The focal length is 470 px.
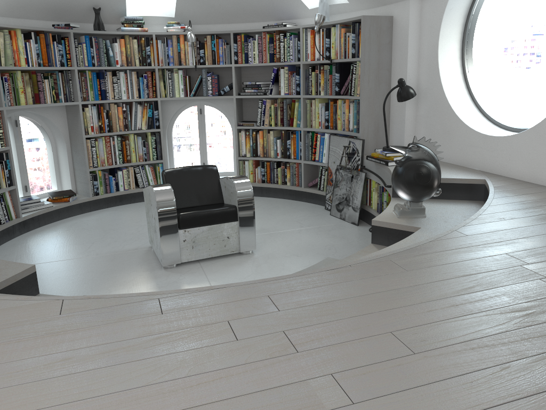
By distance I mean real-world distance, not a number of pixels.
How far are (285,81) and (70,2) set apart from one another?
99.7 inches

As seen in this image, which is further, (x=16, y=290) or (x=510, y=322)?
(x=16, y=290)

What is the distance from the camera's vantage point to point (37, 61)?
16.2 feet

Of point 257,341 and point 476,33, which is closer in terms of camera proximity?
point 257,341

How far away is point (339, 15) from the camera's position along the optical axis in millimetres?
5352

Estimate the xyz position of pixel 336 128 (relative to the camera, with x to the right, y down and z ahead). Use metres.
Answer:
(0.71, -0.69, 5.31)

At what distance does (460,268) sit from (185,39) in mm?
4997

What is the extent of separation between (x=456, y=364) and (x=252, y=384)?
579 millimetres

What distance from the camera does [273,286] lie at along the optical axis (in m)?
1.86

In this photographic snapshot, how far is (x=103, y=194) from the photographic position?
18.7ft

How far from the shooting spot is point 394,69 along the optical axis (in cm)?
476

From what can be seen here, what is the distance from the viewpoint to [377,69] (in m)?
4.75

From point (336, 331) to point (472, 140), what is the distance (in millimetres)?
3023

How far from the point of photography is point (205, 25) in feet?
19.8

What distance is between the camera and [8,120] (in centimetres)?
1319

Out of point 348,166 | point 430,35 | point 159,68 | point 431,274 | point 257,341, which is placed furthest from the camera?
point 159,68

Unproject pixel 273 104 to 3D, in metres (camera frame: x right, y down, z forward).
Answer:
(0.00, -1.06, 5.84)

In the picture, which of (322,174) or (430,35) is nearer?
(430,35)

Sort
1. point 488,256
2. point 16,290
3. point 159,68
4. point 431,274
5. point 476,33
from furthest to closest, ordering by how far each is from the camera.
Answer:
1. point 476,33
2. point 159,68
3. point 16,290
4. point 488,256
5. point 431,274

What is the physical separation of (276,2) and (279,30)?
0.32m

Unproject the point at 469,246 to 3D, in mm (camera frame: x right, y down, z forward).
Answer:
(930, 263, 2238)

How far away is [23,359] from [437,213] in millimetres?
2756

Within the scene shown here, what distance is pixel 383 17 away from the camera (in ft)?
15.3
